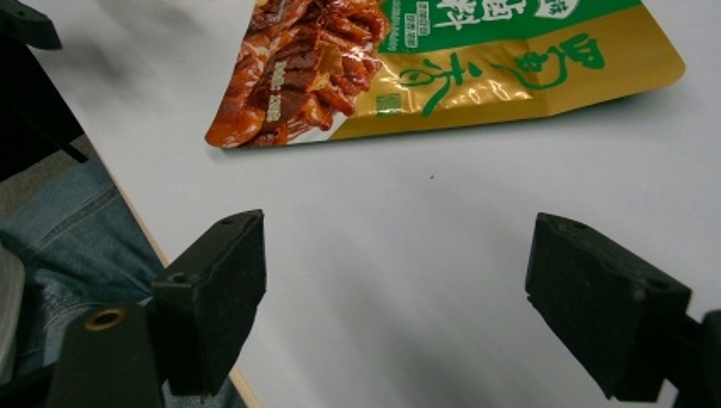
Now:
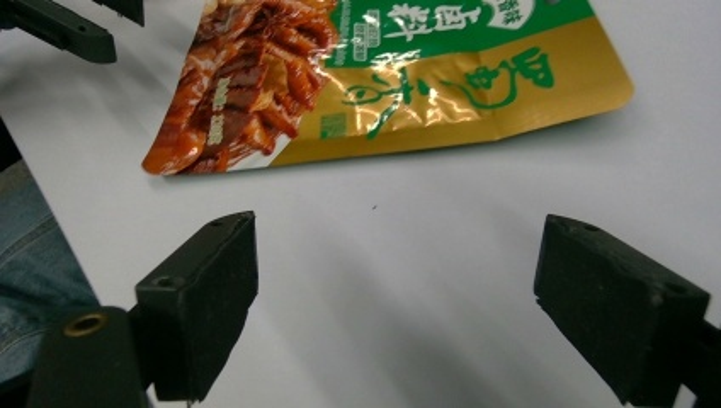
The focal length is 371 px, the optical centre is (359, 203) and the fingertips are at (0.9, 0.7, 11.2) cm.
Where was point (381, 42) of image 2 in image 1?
[431, 31]
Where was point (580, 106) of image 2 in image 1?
[631, 84]
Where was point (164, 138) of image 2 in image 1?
[223, 115]
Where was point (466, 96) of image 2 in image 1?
[517, 77]
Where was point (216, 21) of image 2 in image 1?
[268, 12]
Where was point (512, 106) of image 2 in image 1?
[563, 85]
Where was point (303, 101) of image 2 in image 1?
[359, 82]
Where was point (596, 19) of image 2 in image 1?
[644, 7]
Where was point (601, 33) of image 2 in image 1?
[649, 19]
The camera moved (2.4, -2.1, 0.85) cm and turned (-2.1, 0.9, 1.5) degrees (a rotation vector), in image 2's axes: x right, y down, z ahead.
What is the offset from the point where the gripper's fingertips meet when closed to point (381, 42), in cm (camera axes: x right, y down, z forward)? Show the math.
Same point in image 1: (431, 31)
Lens distortion: small
Corrected for the turn = (431, 31) rotated by (2.1, -0.9, -1.5) degrees = (421, 13)
Disparity in x = 421 - 381 = 40 px
Pixels from centre = 421 - 359 = 62 px
Depth = (focal length × move right - pixels from centre × move ahead) / disparity = (371 × 2.4 - 62 × 0.85) / 40 = (890.4 - 52.7) / 40 = 837.7 / 40 = 20.9 cm
Right of the camera = (x - centre x) × depth / focal length = (381 - 359) × 20.9 / 371 = 1.2 cm
Down from the camera = (y - centre y) × depth / focal length = (42 - 203) × 20.9 / 371 = -9.1 cm
From the fingertips = (right, down, depth) - fingertips = (1.2, -9.1, 20.9) - (0.9, 0.7, 11.2) = (0.3, -9.8, 9.7) cm
Would the fingertips close on that exact spot? no
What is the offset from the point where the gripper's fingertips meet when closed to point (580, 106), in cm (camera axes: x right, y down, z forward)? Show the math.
Same point in image 1: (631, 84)
Lens distortion: small
Corrected for the turn = (631, 84) rotated by (2.1, -0.9, -1.5) degrees = (622, 63)
Disparity in y = 63 - 106 = -43 px
Pixels from centre = 63 - 203 = -140 px
Depth = (focal length × move down - pixels from centre × move ahead) / disparity = (371 × (-2.1) - (-140) × 0.85) / (-43) = (-779.1 - (-119)) / (-43) = -660.1 / (-43) = 15.4 cm
Right of the camera = (x - centre x) × depth / focal length = (580 - 359) × 15.4 / 371 = 9.2 cm
Down from the camera = (y - centre y) × depth / focal length = (106 - 203) × 15.4 / 371 = -4.0 cm
From the fingertips = (right, down, depth) - fingertips = (9.2, -4.0, 15.4) - (0.9, 0.7, 11.2) = (8.3, -4.7, 4.2) cm
Would the fingertips close on that exact spot? no
